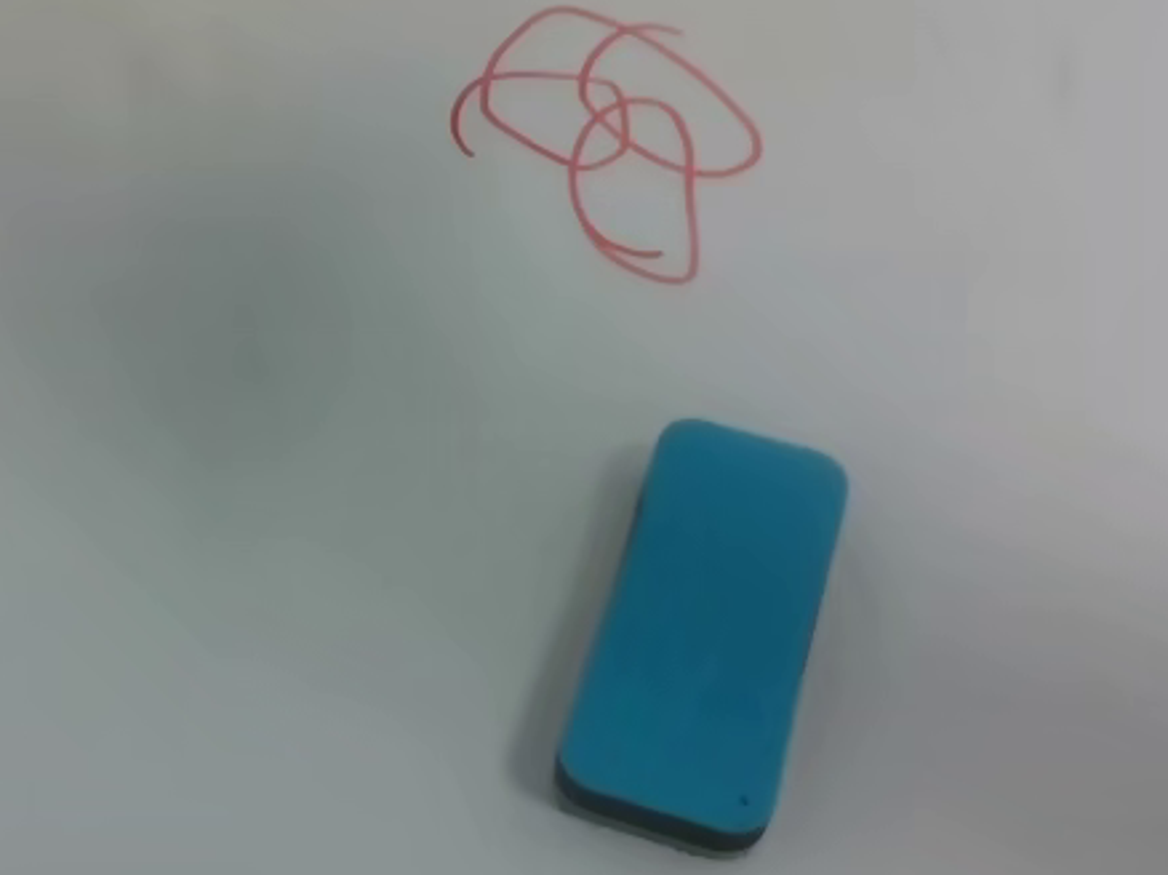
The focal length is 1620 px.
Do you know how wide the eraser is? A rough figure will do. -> 0.05 m
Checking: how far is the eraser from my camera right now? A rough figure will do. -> 0.40 m
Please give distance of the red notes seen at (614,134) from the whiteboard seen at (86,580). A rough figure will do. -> 0.21 m
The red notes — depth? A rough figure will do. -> 0.49 m
